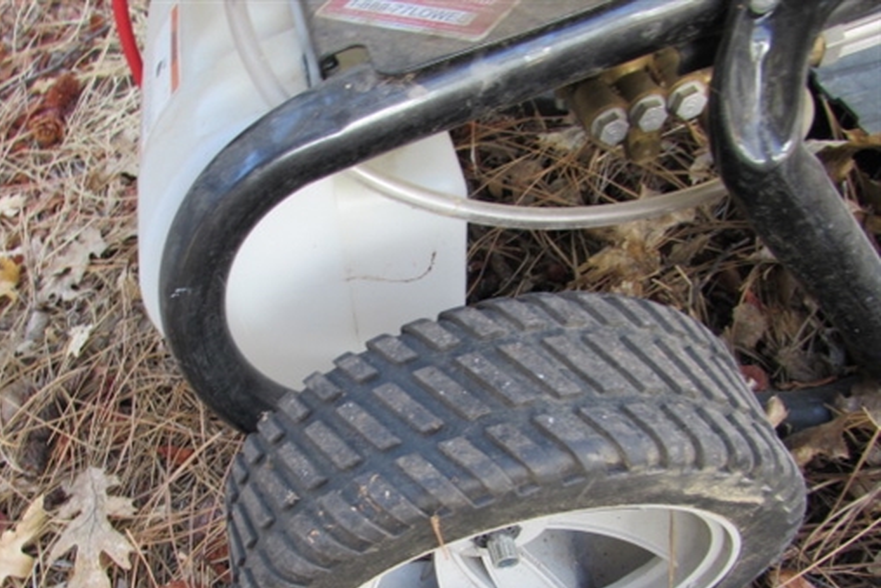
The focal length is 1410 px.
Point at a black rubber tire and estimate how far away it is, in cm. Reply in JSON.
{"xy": [489, 454], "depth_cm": 54.2}
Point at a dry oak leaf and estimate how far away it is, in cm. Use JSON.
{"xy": [92, 536], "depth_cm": 77.2}
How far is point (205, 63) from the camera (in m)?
0.63
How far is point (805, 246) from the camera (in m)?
0.58
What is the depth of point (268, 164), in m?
0.54
